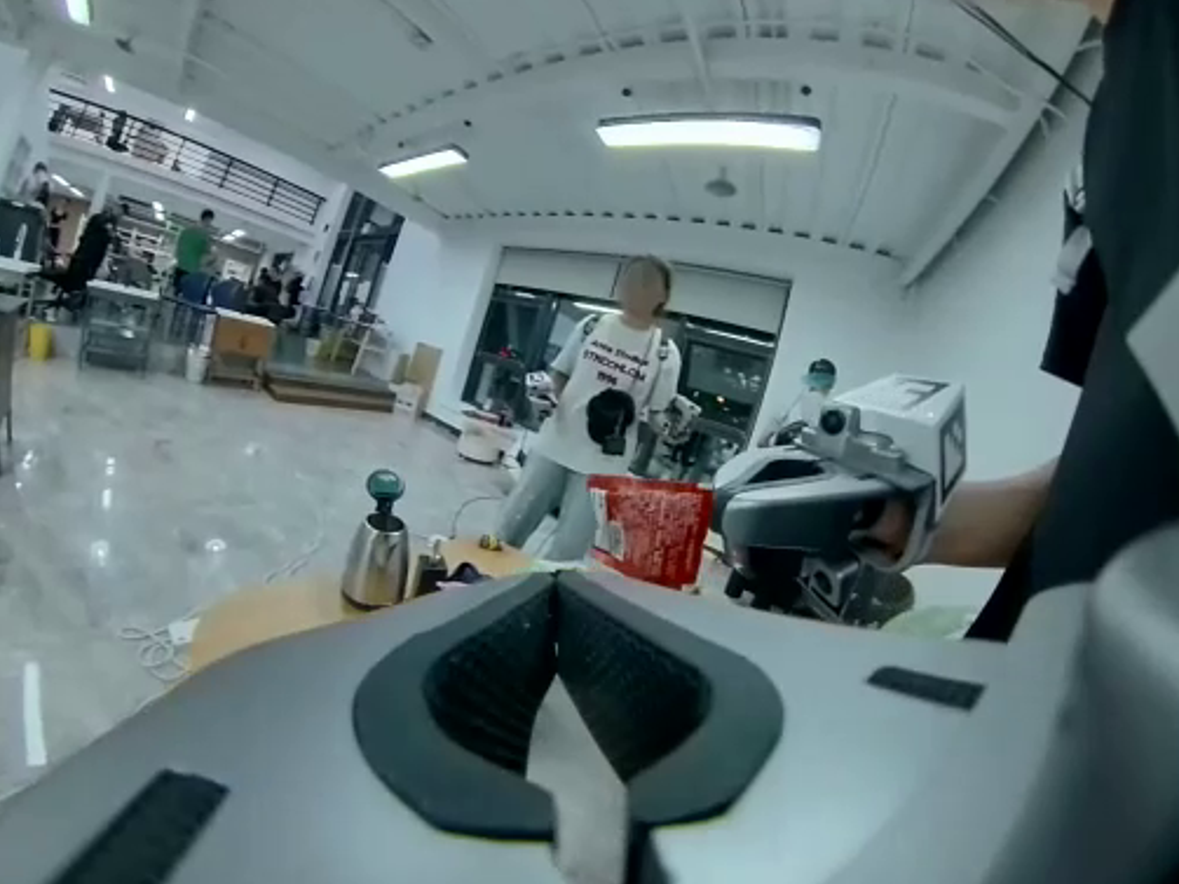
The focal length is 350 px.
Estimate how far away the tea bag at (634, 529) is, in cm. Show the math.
Real size ~ 5.5 cm
Opposite edges: (597, 525), (704, 539)
Apparent size = sqrt((704 - 597)**2 + (539 - 525)**2) = 108 px
Depth = focal length * real size / apparent size = 350 * 5.5 / 108 = 17.8 cm
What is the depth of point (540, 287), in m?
4.187
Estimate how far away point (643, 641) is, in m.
0.072
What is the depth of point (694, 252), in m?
3.093
